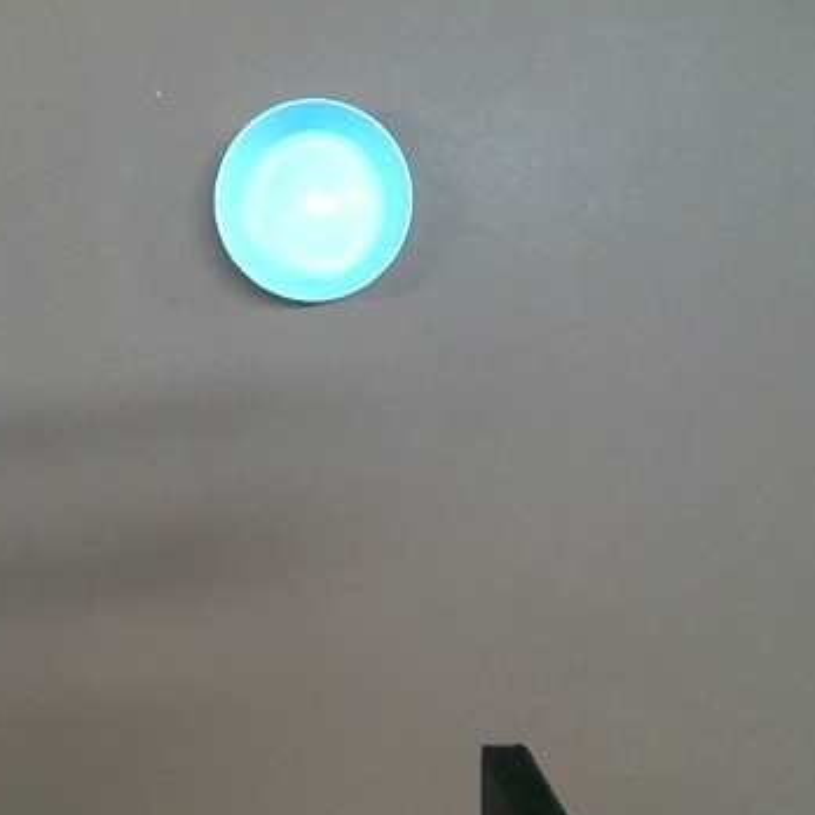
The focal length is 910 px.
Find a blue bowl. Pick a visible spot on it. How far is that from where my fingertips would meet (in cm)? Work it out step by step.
Where the fingertips would meet: pixel (215, 762), depth ≈ 16.4 cm
Blue bowl: pixel (312, 200), depth ≈ 58.8 cm
Ahead = object depth - fingertip depth = 58.8 - 16.4 = 42.4 cm
Right of the fingertips ≈ 3.5 cm
Down from the fingertips ≈ -21.0 cm
Straight-line distance = √(ahead² + right² + down²) = √(42.4² + 3.5² + (-21.0)²) = 47.4 cm
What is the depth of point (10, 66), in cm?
58.2
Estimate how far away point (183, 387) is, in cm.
61.5
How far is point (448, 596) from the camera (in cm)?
63.2
